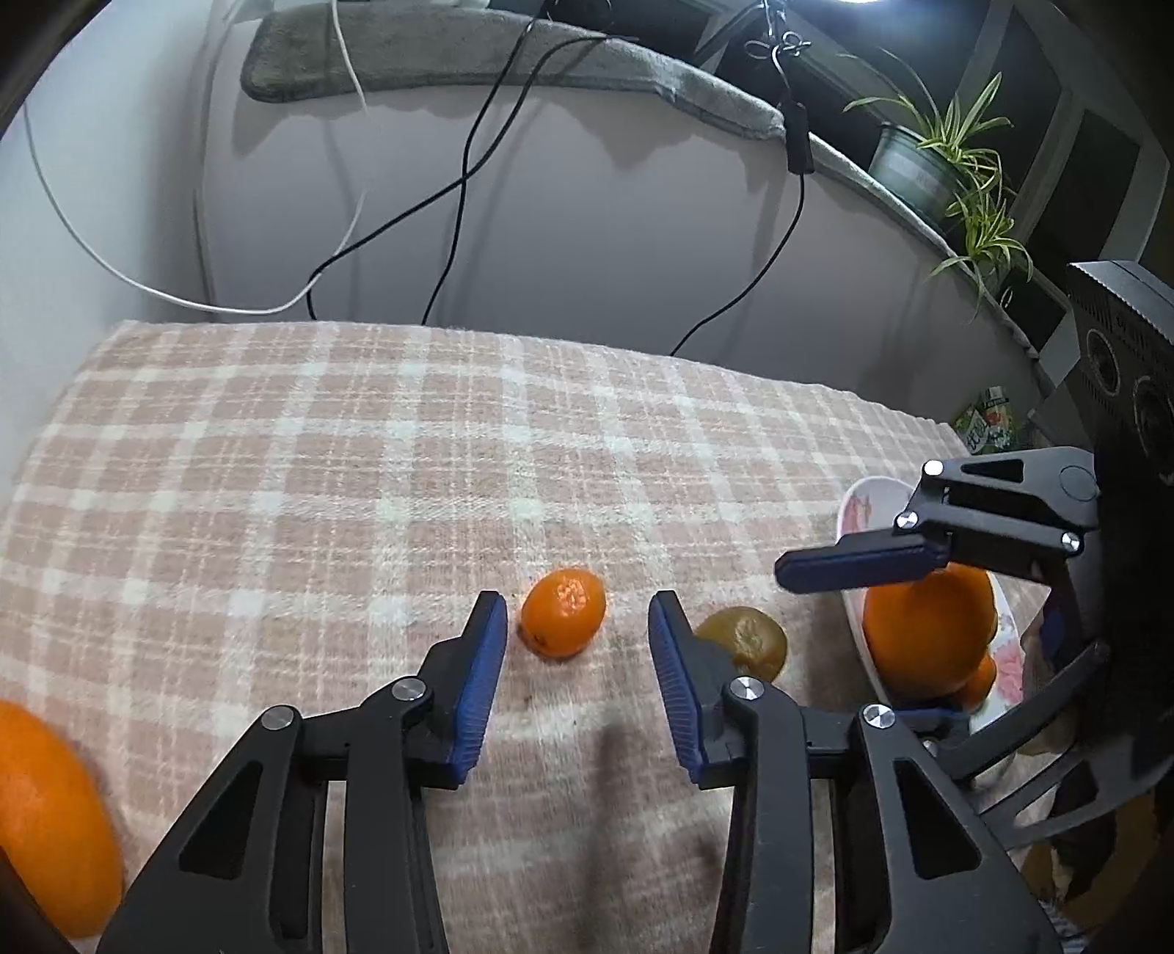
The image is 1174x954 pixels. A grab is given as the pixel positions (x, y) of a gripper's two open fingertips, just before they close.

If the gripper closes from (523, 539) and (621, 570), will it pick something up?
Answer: No

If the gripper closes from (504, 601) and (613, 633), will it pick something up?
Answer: Yes

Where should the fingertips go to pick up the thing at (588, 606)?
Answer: [[501, 576], [618, 658]]

